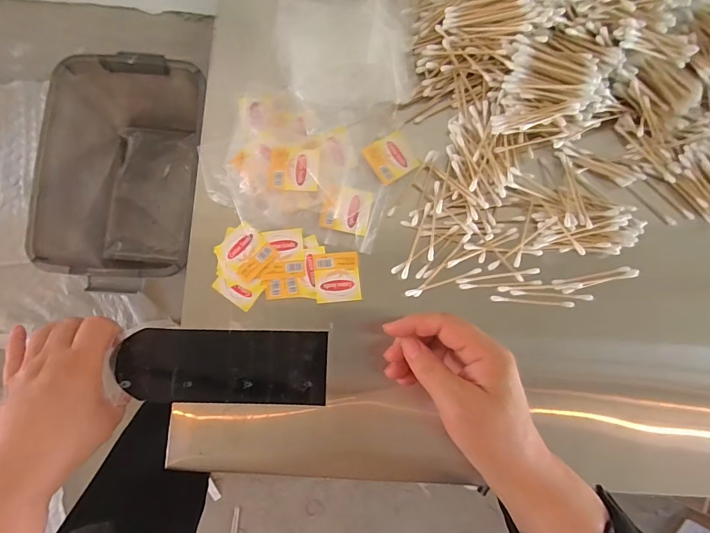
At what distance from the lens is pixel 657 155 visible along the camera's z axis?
38.7cm

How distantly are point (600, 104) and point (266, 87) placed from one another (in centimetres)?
29.4

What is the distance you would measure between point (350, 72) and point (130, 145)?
23.38 inches

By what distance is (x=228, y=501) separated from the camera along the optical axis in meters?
0.734

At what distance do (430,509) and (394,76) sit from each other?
0.750 metres

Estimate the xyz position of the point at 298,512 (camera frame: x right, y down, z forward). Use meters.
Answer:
(-0.107, 0.455, 0.744)

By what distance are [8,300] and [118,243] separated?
0.776ft

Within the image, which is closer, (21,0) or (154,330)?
(154,330)

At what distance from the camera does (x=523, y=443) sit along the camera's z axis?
26.9cm

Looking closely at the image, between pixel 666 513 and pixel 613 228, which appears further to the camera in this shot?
pixel 666 513

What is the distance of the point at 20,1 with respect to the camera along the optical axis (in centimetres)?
81.8

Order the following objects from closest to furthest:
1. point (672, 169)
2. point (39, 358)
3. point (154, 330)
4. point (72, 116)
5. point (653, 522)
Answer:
1. point (39, 358)
2. point (154, 330)
3. point (672, 169)
4. point (72, 116)
5. point (653, 522)

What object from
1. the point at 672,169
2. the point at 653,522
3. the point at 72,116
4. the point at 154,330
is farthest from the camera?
the point at 653,522

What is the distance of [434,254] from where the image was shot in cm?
36.1

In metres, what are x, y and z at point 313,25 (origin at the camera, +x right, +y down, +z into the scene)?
(-0.040, -0.226, 0.378)

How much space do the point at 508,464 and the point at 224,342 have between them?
23.1 cm

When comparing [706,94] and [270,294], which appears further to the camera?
[706,94]

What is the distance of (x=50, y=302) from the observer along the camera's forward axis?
74.6cm

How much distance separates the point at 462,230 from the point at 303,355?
17.7cm

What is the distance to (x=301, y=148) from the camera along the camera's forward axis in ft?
1.171

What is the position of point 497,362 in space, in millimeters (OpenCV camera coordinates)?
(94, 64, 278)

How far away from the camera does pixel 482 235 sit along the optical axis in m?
0.364

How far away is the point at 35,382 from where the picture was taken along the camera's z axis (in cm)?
27.6
